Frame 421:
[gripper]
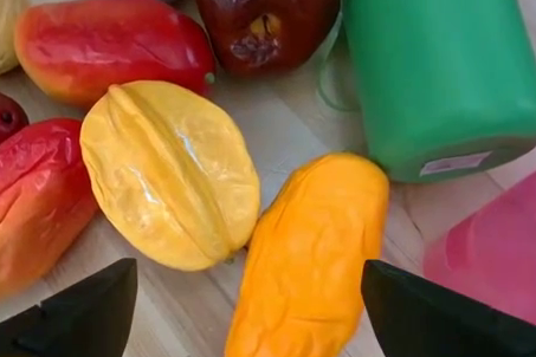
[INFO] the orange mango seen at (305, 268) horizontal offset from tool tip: Right by 2.8 centimeters
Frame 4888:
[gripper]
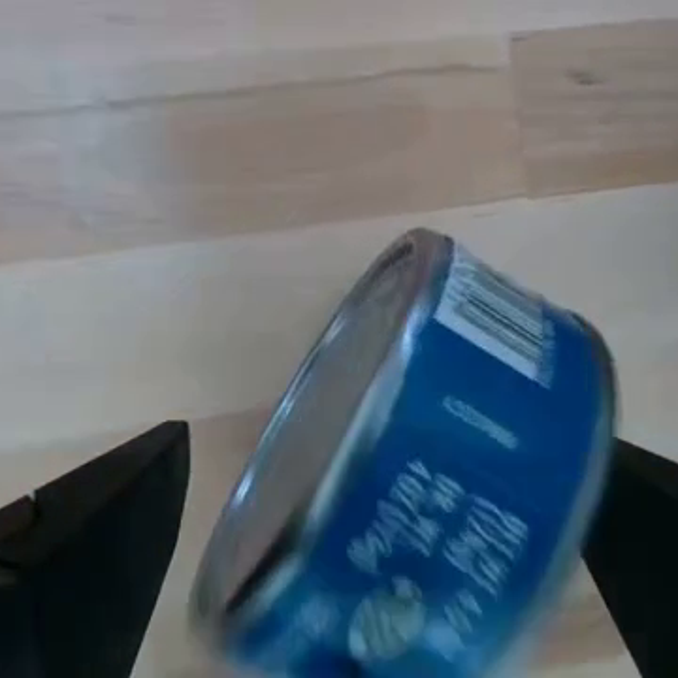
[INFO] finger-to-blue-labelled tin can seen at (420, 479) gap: 3.4 centimeters
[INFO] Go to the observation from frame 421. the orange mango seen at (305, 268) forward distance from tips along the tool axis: 4.6 centimeters
